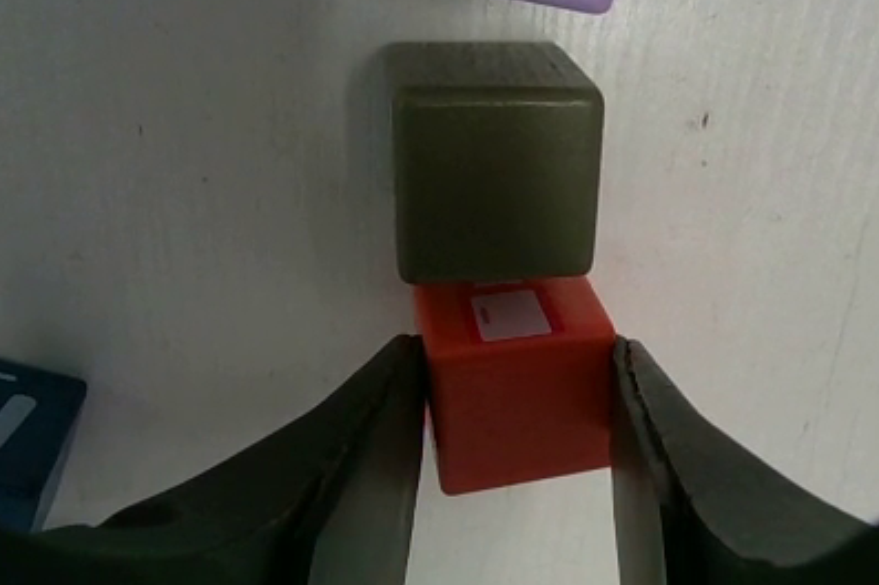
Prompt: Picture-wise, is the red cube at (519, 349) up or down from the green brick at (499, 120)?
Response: down

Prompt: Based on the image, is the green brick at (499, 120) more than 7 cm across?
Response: no

